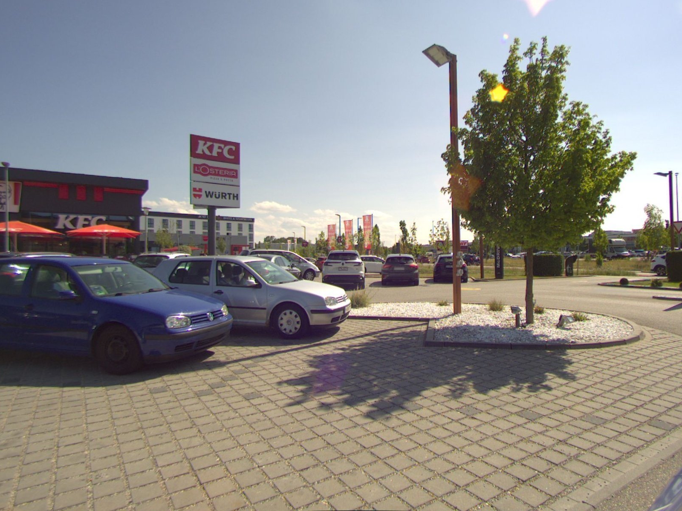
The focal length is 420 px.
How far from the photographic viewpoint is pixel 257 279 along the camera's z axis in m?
8.99

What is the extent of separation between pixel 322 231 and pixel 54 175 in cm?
4730

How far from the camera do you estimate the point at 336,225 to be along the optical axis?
214 ft

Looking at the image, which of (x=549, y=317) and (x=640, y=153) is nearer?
(x=640, y=153)

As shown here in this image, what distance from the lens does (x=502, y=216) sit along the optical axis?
7.72m

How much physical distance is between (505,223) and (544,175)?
1.05 m

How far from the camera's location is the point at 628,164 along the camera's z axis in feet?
23.6

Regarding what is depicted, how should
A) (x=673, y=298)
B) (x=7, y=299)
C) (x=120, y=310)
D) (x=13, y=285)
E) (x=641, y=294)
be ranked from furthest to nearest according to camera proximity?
(x=641, y=294)
(x=673, y=298)
(x=13, y=285)
(x=7, y=299)
(x=120, y=310)

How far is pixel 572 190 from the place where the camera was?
7258mm

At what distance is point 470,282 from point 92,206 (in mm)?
26812

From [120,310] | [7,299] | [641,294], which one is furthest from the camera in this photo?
[641,294]

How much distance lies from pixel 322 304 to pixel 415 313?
320 cm

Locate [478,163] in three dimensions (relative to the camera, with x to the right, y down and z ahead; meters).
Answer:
(2.50, -1.60, 7.51)

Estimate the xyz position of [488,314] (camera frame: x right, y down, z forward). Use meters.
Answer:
(3.21, 1.24, 9.04)

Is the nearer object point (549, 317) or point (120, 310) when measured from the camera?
point (120, 310)

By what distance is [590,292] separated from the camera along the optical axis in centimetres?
1485

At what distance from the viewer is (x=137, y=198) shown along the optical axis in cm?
3268

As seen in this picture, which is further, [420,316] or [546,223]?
[420,316]

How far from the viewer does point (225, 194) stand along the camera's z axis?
69.0m

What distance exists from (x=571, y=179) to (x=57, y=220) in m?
32.9

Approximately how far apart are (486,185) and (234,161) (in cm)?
6697

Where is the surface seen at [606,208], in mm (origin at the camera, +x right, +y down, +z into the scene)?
(4932, -835, 7608)

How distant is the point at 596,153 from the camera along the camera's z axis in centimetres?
718
